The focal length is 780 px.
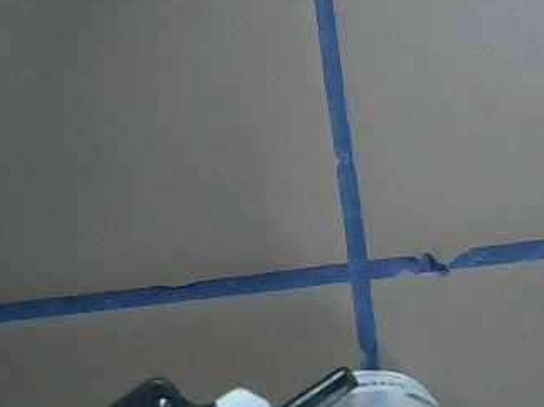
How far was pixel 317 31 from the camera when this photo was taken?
433mm

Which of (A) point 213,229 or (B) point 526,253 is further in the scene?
(A) point 213,229

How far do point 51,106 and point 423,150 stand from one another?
8.15 inches

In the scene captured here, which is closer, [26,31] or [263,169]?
[263,169]

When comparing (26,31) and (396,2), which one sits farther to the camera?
(26,31)

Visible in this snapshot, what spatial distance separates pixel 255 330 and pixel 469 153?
14.6 cm

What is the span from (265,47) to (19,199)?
0.159 metres

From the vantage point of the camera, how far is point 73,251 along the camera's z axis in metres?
0.428

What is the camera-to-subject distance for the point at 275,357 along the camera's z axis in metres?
0.401

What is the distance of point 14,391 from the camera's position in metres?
0.418

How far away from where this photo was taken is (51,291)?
1.396 feet

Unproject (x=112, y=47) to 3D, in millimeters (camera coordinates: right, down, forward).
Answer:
(-89, -86, 448)

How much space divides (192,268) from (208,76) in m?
0.106

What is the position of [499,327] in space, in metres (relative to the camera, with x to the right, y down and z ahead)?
(0.116, 0.063, 0.388)

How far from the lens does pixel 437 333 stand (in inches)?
15.43

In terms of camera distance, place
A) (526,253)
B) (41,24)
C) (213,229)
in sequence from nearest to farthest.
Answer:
(526,253), (213,229), (41,24)

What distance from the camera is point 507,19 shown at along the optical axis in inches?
16.49

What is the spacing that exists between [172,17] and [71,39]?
0.192ft

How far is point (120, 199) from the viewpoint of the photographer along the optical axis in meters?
0.430

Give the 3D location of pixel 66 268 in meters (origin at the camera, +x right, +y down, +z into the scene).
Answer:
(-0.111, 0.035, 0.427)

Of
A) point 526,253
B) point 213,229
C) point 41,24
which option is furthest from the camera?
point 41,24

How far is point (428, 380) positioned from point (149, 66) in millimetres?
229

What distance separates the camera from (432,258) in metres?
0.400
